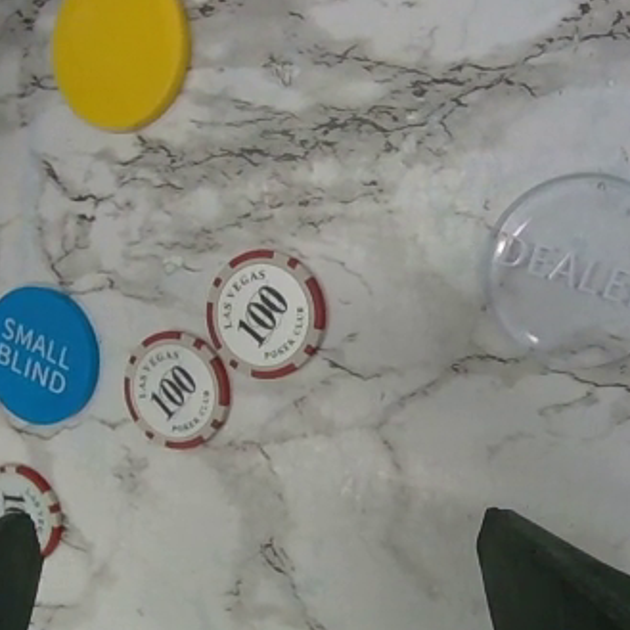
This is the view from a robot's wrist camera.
Q1. Find the left/right offset of the blue disc at [39, 339] relative to the tips of the gripper.
A1. 8.3 cm to the left.

Q2. How much lateral travel brings the tool tip in line with the yellow disc at [123, 31]?
A2. 4.5 cm to the left.

Q3. Depth to the blue disc at [39, 339], please.
A3. About 27.0 cm.

